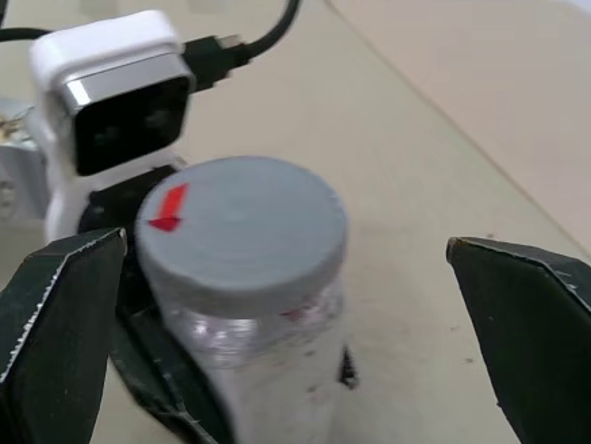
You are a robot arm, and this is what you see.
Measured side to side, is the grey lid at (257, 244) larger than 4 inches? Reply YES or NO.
NO
